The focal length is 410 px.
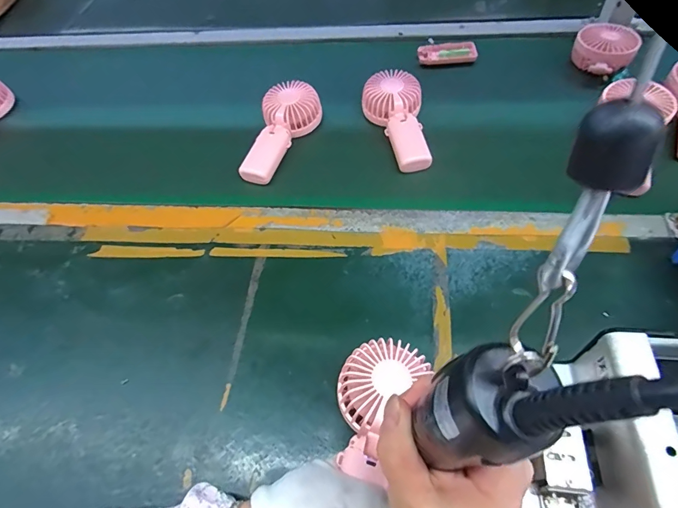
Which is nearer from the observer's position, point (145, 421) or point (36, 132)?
point (145, 421)

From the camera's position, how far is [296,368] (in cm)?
41.7

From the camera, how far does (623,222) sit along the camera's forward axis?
0.47m

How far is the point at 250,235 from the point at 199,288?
0.09 m

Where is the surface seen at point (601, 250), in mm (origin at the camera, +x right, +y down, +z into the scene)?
(297, -4, 460)

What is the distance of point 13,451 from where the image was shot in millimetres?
396

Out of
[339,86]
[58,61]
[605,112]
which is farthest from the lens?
[58,61]

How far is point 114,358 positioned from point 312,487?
0.27 metres

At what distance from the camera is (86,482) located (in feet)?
1.23

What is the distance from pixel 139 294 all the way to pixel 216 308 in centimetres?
9.7

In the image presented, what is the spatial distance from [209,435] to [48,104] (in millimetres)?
677

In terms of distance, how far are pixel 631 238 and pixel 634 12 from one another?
44.6 cm

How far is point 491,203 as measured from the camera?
1.717ft

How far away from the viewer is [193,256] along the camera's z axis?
50.5 centimetres

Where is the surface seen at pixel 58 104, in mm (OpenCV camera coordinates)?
(-495, -264, 718)

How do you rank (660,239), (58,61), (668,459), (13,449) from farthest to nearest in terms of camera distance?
(58,61) → (660,239) → (13,449) → (668,459)

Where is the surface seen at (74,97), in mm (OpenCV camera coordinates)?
(-474, -281, 730)

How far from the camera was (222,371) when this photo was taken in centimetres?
42.4

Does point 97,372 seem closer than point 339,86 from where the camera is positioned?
Yes

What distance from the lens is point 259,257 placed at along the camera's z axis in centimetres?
49.7

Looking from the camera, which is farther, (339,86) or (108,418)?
(339,86)

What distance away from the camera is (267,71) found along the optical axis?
0.70m

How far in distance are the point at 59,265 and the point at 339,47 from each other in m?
0.56
